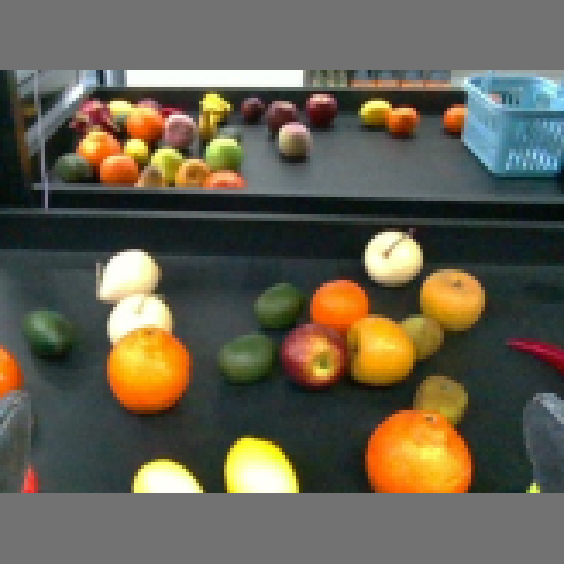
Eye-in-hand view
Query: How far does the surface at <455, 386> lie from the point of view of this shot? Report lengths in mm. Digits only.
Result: 716
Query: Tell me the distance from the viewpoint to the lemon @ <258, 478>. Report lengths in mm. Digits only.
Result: 581
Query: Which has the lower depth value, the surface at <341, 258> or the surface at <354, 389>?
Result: surface at <354, 389>
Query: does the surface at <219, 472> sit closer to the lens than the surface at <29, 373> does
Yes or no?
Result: yes
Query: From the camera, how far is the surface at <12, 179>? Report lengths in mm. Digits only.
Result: 1049
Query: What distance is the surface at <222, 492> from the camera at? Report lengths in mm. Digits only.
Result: 624
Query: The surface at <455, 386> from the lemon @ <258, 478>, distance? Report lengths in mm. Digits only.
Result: 268
